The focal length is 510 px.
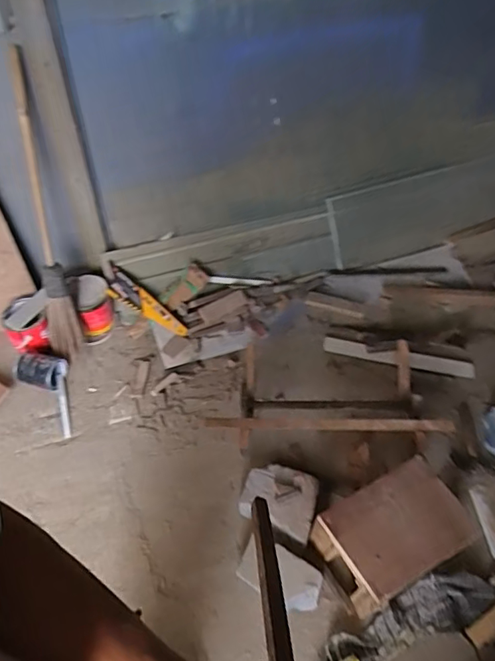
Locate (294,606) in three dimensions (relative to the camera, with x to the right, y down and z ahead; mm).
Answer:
(115, 682, 1242)

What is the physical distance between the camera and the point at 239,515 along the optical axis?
4.666 feet

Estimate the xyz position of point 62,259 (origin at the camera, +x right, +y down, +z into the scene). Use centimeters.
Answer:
(-63.7, -24.5, 173.8)

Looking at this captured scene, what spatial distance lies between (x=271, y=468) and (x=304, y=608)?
371 mm

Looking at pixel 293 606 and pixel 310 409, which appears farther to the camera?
pixel 310 409

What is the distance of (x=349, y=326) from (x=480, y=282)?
1.920 ft

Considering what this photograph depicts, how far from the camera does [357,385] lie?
176.4 cm

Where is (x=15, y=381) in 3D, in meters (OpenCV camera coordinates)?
(-0.774, 0.169, 1.664)

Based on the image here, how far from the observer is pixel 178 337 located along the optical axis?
1.826 m

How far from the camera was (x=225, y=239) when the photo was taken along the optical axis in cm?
194.4

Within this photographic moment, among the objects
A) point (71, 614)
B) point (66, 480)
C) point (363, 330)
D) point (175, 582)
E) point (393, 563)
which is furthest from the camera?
point (363, 330)

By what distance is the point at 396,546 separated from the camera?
3.954 feet

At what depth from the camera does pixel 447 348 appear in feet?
5.953

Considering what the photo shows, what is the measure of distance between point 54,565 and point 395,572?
1.001 meters

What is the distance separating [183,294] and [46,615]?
1.564m

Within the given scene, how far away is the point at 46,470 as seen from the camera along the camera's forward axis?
1505 mm

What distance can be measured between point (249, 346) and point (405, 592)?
895 mm

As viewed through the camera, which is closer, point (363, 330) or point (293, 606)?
point (293, 606)

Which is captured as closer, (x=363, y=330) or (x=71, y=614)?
(x=71, y=614)

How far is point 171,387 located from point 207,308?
0.349m

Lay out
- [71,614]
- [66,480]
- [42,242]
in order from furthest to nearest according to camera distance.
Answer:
[42,242] > [66,480] > [71,614]

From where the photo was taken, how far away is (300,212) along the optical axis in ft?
6.696

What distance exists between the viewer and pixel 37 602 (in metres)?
0.354
